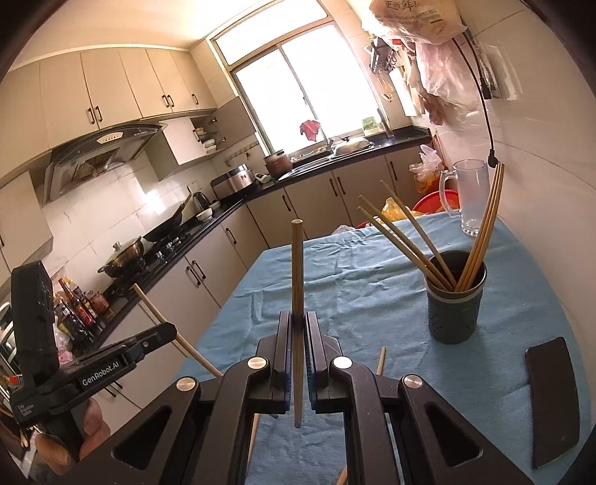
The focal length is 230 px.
the surface at x=414, y=184 vs the surface at x=125, y=277 nearer camera:
The surface at x=125, y=277.
the surface at x=192, y=324 z distance from camera:
44.0 inches.
closest to lens, the surface at x=382, y=126 or the surface at x=272, y=416:
The surface at x=272, y=416.
